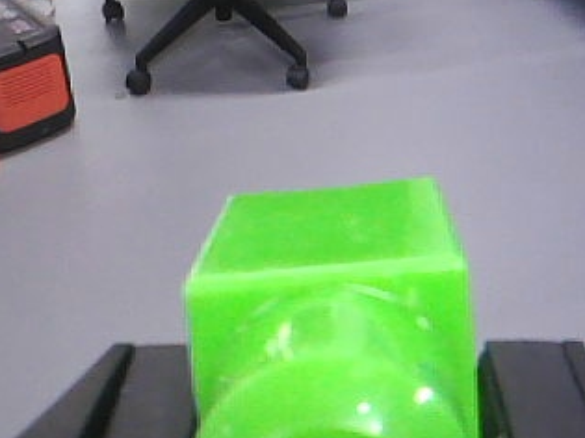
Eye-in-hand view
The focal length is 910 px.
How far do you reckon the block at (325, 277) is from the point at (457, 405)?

19 mm.

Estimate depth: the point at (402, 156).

1966 mm.

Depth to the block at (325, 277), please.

100 mm.

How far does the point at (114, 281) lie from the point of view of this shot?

1691 mm.

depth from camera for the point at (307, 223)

114 mm.

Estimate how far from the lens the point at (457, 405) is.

92 mm.

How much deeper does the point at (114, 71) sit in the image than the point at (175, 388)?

2143 mm.

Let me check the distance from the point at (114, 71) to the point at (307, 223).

2210 mm.

